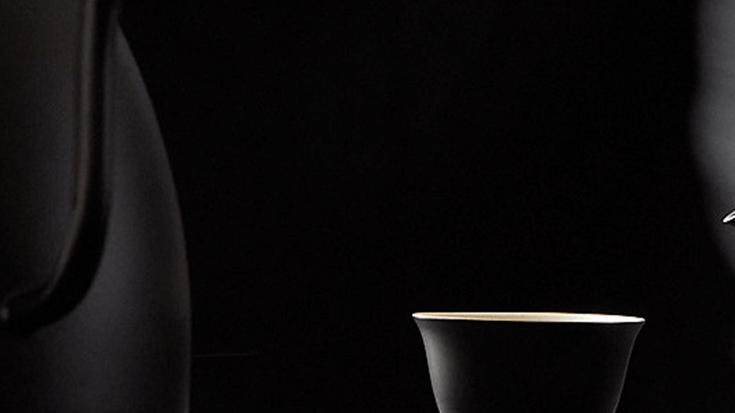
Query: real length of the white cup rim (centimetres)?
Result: 7.3 centimeters.
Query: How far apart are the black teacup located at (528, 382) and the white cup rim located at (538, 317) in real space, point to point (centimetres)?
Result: It's about 5.0 centimeters.
